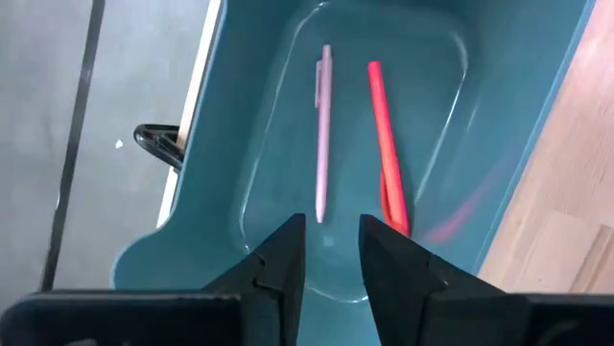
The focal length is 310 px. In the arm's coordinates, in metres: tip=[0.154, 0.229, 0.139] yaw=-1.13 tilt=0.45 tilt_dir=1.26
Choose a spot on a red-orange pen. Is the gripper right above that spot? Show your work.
Red-orange pen: at (393, 200)
Spot straight below the gripper: (384, 190)
Offset right in the picture ≈ 0.007 m
Offset up in the picture ≈ -0.008 m
Picture right, in the arm's axes = (cos(yaw), sin(yaw)) = (cos(-1.13), sin(-1.13)) = (0.427, -0.904)
Picture up, in the arm's axes = (-sin(yaw), cos(yaw)) = (0.904, 0.427)
Move = offset right × picture right + offset up × picture up = 0.007 × (0.427, -0.904) + (-0.008) × (0.904, 0.427) = (-0.004, -0.010) m
Goal = tip + move = (0.154, 0.229) + (-0.004, -0.010) = (0.150, 0.219) m
Length of the move = √((-0.004)² + (-0.010)²) = 0.011 m
Lined up (within 0.02 m)? 0.011 < 0.02, so yes
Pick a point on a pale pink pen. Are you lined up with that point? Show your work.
Pale pink pen: at (324, 63)
Spot straight below the gripper: (384, 190)
Offset right in the picture ≈ -0.049 m
Offset up in the picture ≈ 0.104 m
Picture right, in the arm's axes = (cos(yaw), sin(yaw)) = (cos(-1.13), sin(-1.13)) = (0.427, -0.904)
Picture up, in the arm's axes = (-sin(yaw), cos(yaw)) = (0.904, 0.427)
Move = offset right × picture right + offset up × picture up = -0.049 × (0.427, -0.904) + 0.104 × (0.904, 0.427) = (0.073, 0.089) m
Goal = tip + move = (0.154, 0.229) + (0.073, 0.089) = (0.227, 0.318) m
Length of the move = √(0.073² + 0.089²) = 0.115 m
Lined up (within 0.02 m)? 0.115 ≥ 0.02, so no
